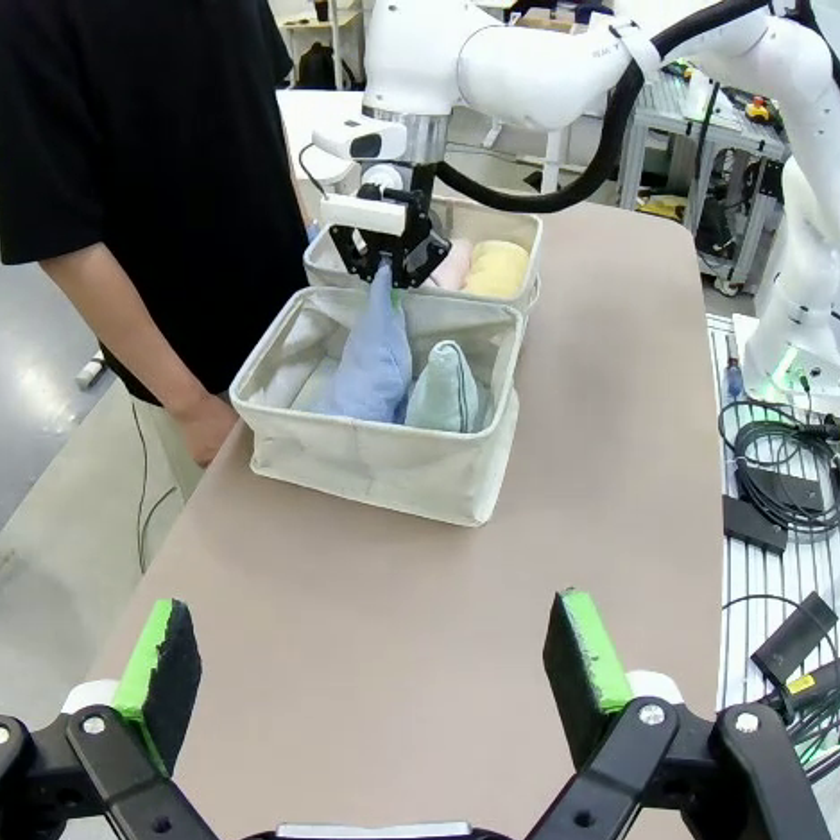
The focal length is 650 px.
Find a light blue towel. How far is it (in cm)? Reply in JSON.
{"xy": [368, 385], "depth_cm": 68.7}
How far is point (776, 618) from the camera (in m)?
0.71
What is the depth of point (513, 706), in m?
0.55
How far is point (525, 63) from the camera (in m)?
0.47
